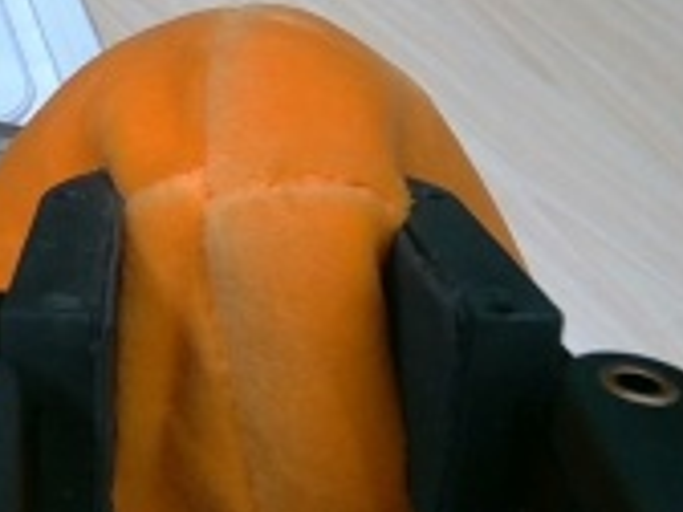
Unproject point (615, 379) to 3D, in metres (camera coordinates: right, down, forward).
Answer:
(0.022, 0.010, 0.080)

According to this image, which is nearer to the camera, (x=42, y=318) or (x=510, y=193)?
(x=42, y=318)

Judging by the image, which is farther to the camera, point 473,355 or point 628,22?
point 628,22

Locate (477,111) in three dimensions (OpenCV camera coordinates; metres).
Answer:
(0.061, -0.067, 0.425)

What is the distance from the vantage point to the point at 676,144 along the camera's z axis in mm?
432

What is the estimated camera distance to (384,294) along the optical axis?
0.095m

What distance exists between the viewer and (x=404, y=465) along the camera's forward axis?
3.75 inches

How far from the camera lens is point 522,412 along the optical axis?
0.272 ft

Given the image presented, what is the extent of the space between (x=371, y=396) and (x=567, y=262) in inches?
12.58

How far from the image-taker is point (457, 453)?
0.275 feet

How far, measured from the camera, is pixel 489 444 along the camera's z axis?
8.4 centimetres

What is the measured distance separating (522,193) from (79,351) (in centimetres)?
35.3

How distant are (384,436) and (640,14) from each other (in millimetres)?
416

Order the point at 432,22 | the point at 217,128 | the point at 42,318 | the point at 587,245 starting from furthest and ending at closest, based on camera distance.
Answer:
the point at 432,22 > the point at 587,245 > the point at 217,128 > the point at 42,318

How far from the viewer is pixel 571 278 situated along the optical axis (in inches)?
15.60

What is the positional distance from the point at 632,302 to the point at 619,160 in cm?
6.8

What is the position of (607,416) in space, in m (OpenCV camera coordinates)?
(0.020, 0.012, 0.074)

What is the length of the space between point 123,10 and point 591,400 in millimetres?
393

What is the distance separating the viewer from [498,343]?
3.16 inches

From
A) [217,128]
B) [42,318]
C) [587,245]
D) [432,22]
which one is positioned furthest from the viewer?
[432,22]

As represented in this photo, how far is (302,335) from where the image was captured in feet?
0.293

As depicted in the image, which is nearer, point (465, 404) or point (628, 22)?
point (465, 404)

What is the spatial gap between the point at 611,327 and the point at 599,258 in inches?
1.21
